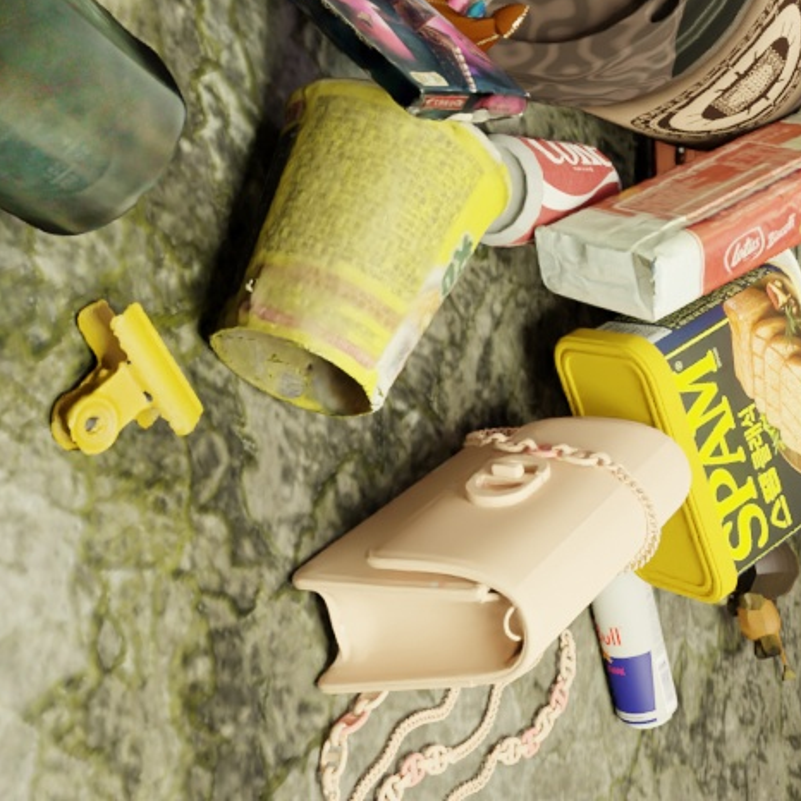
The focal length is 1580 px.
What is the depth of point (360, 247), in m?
0.57
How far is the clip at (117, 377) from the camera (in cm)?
54.4
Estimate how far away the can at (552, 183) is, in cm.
78.3
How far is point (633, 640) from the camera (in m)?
0.81
